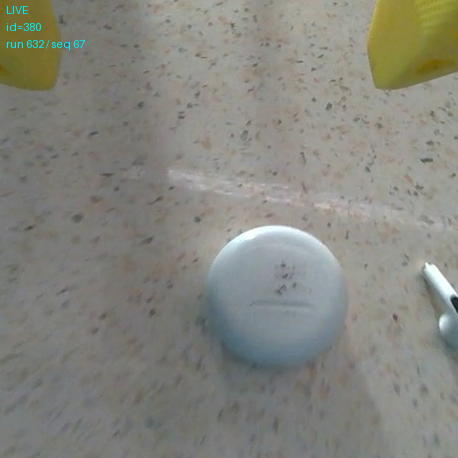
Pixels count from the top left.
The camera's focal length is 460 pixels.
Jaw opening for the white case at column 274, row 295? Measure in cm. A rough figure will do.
about 5 centimetres
